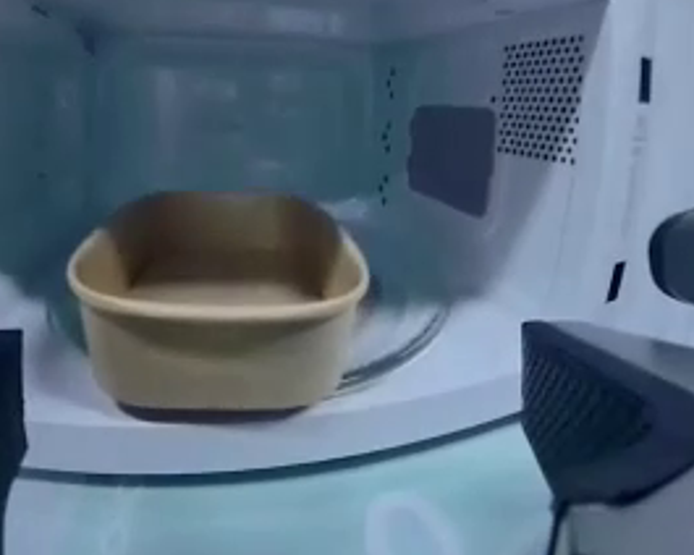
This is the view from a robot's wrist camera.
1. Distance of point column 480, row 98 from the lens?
24.2 cm.
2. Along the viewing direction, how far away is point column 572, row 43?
16.5 cm.
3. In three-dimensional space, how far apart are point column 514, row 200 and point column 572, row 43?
9.5 cm.
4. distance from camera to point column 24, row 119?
19.4 cm.
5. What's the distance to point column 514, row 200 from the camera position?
23.1 cm.
